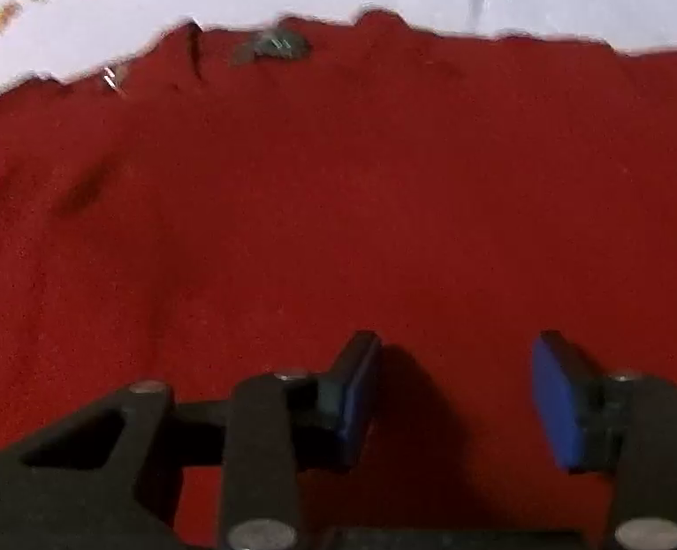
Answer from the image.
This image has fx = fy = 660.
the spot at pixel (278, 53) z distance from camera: 12.7 in
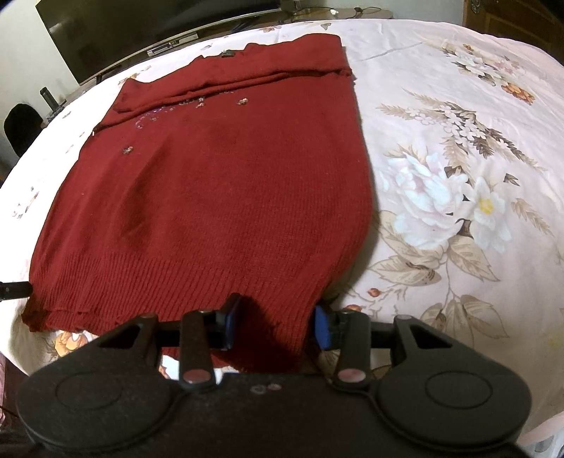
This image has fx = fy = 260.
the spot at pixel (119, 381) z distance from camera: 1.9 in
